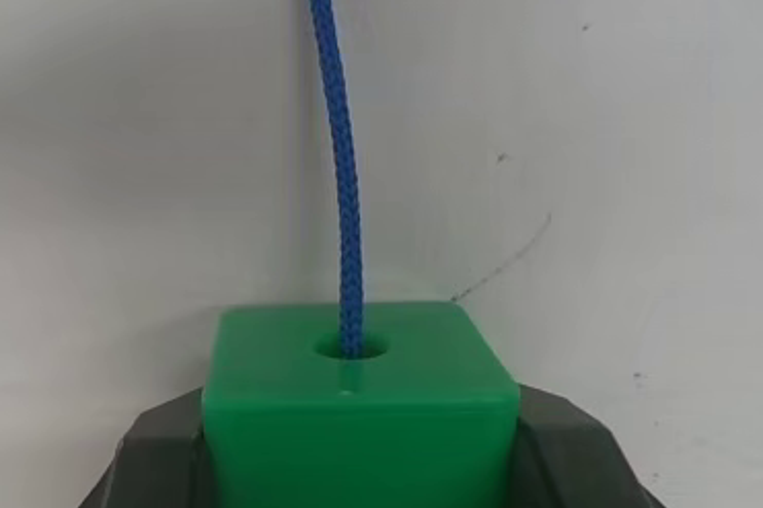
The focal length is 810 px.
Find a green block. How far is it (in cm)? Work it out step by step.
Location: (360, 467)
Edges: (217, 481), (505, 475)
Size in pixels = √((505 − 217)² + (481 − 475)²) = 288 px
True size ≈ 2.7 cm
Depth = focal length × true size ÷ size in pixels = 810 × 2.7 ÷ 288 = 7.6 cm
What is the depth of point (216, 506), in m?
0.077
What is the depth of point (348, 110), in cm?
9.1
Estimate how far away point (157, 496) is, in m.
0.067
